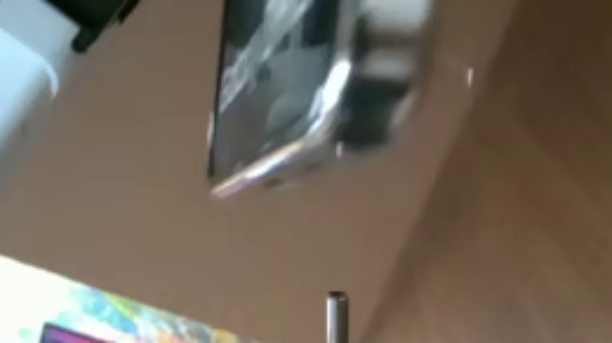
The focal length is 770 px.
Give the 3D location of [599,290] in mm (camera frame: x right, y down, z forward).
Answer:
(186, 75, 472)

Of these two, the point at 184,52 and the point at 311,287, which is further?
the point at 311,287

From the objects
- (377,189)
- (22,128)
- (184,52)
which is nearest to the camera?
(22,128)

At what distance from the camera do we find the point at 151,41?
0.789m

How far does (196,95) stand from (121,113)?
0.081 m

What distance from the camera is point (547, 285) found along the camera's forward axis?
0.537 metres

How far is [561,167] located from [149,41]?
1.421 ft

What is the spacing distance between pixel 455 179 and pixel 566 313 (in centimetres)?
30.4

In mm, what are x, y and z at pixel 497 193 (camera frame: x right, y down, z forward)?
(172, 20, 676)

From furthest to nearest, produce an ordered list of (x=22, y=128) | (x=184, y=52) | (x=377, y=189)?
1. (x=377, y=189)
2. (x=184, y=52)
3. (x=22, y=128)

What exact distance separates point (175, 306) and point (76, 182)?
7.08 inches

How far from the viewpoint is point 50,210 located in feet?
2.786

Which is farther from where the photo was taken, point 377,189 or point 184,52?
point 377,189

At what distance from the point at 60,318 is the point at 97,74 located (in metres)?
1.604

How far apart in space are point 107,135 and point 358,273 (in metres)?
0.319

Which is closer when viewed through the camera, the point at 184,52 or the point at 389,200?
the point at 184,52

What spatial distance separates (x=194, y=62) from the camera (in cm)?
79.8

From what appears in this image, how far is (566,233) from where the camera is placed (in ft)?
1.757

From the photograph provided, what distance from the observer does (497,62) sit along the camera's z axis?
790 mm

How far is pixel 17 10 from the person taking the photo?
0.807 ft

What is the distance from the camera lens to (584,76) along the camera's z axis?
0.588 meters

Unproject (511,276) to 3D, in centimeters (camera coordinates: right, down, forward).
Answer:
(16.4, 8.3, 59.6)

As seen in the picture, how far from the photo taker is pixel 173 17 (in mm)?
781
